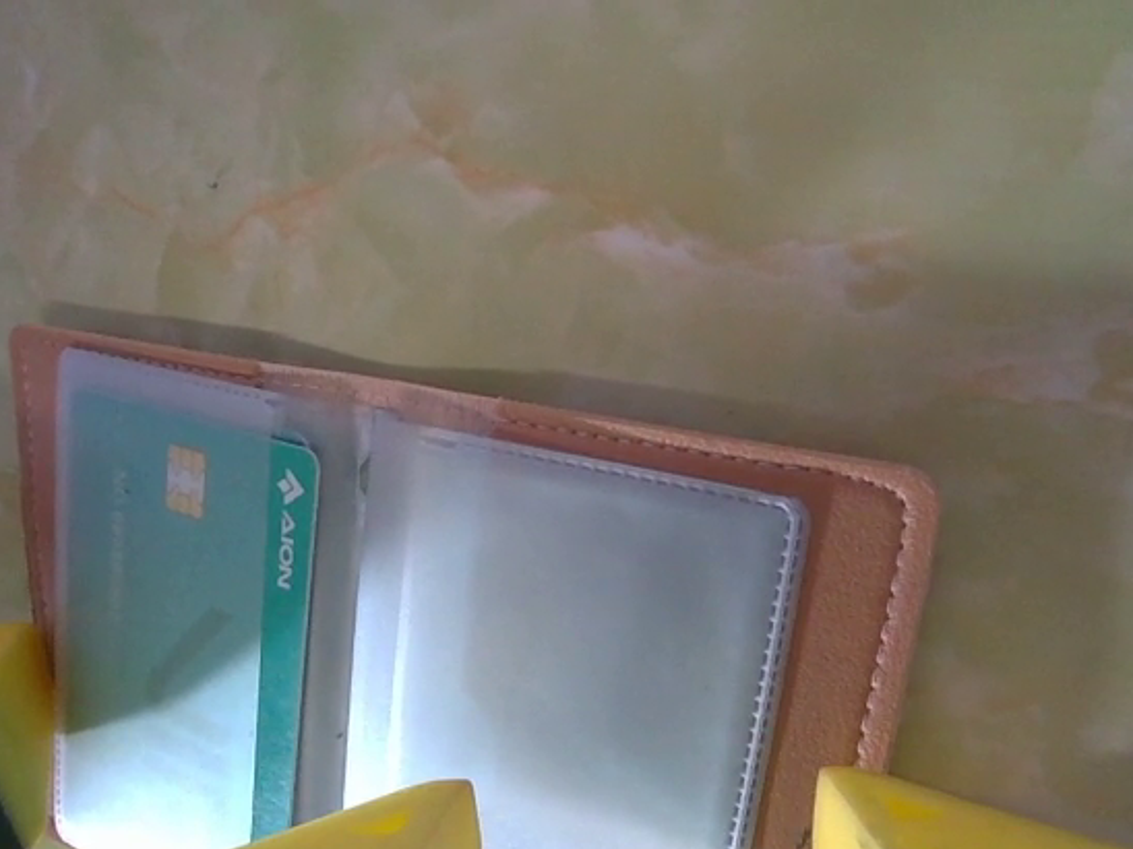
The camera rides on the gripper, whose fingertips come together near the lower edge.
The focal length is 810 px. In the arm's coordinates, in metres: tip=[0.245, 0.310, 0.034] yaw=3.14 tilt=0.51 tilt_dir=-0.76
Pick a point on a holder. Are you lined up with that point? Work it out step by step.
Holder: pixel (869, 620)
Where the gripper would land: (698, 747)
Error right in the image ~ 0.023 m
Error up in the image ~ 0.019 m
Image right, in the arm's axes = (cos(yaw), sin(yaw)) = (cos(3.14), sin(3.14)) = (-1.000, 0.002)
Image up, in the arm's axes = (-sin(yaw), cos(yaw)) = (-0.002, -1.000)
Move = error right * image right + error up * image up = 0.023 * (-1.000, 0.002) + 0.019 * (-0.002, -1.000) = (-0.023, -0.019) m
Goal = tip + move = (0.245, 0.310) + (-0.023, -0.019) = (0.222, 0.291) m
Distance to move = sqrt((-0.023)**2 + (-0.019)**2) = 0.030 m
Lined up (within 0.02 m)? 0.030 >= 0.02, so no
